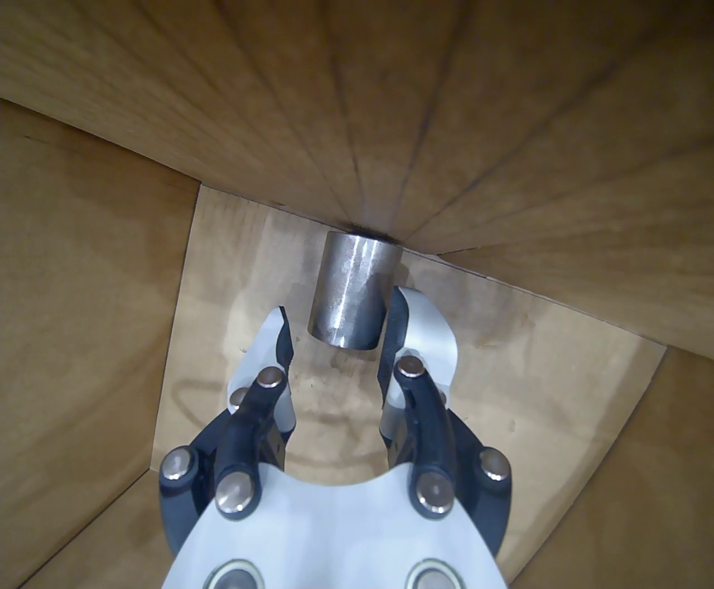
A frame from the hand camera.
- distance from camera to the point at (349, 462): 177mm
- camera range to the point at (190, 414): 189mm
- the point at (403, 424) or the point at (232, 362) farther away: the point at (232, 362)
